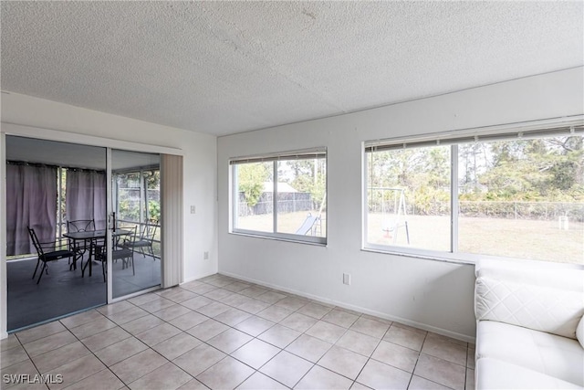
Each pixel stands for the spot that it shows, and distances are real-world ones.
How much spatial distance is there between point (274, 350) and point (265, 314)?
2.32 feet

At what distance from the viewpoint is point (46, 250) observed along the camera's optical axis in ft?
9.52

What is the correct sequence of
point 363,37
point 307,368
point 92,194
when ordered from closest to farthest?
point 363,37 < point 307,368 < point 92,194

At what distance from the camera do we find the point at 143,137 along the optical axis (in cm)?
357

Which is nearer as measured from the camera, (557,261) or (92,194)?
(557,261)

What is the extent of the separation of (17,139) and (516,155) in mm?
4826

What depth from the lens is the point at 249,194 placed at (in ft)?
14.0

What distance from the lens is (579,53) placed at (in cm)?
184

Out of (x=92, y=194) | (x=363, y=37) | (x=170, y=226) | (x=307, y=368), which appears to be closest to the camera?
(x=363, y=37)

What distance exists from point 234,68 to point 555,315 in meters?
2.91

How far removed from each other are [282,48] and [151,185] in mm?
2890

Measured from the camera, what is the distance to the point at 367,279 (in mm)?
3021

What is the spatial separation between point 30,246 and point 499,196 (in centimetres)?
476

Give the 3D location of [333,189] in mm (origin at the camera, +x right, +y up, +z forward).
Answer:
(527, 69, 3275)

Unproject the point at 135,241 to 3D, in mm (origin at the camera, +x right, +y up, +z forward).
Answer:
(-2222, -661, 3666)

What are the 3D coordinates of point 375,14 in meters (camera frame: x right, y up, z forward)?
(0.46, 1.01, 1.44)

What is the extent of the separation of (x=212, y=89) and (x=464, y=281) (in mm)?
3035

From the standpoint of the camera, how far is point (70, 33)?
161 cm

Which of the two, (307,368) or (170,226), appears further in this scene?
(170,226)

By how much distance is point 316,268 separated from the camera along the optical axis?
3.42m

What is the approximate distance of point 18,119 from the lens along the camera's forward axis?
2.58 metres

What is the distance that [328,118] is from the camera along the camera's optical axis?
10.9ft
